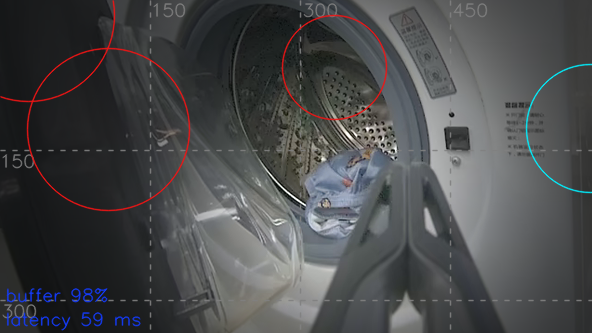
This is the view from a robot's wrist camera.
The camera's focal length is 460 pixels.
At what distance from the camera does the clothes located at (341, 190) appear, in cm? around 57.7 cm
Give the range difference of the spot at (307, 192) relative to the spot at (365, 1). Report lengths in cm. around 24.4 cm
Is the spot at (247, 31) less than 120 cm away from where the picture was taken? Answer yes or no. yes
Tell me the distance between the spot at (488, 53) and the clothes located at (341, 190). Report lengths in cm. around 30.2 cm
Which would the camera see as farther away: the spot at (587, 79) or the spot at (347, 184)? the spot at (347, 184)
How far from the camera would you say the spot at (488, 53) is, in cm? around 30.9 cm
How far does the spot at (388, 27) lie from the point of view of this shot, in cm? around 36.7 cm
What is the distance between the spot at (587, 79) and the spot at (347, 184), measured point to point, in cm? around 30.9 cm
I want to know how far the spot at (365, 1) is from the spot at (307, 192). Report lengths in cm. around 30.1 cm
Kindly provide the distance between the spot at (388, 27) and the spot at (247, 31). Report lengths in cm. around 23.0 cm
